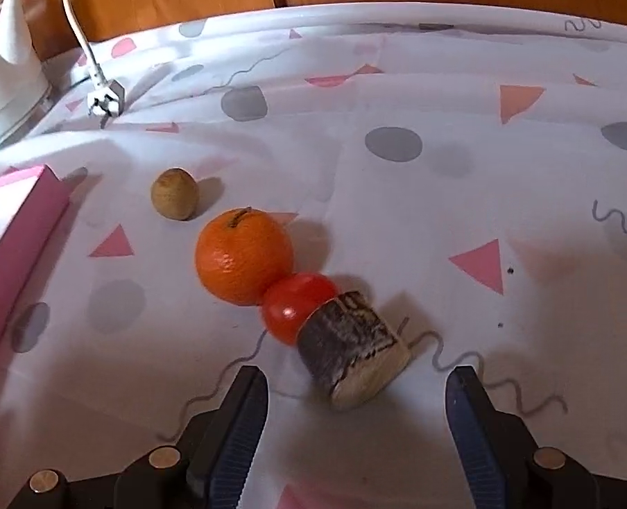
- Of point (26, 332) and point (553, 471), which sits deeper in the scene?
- point (26, 332)
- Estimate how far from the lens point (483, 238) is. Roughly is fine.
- about 7in
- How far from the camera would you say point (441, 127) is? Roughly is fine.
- about 9in
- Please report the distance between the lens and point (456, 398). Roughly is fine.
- about 4in
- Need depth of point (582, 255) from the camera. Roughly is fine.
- about 6in
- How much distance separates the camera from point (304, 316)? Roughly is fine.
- about 6in
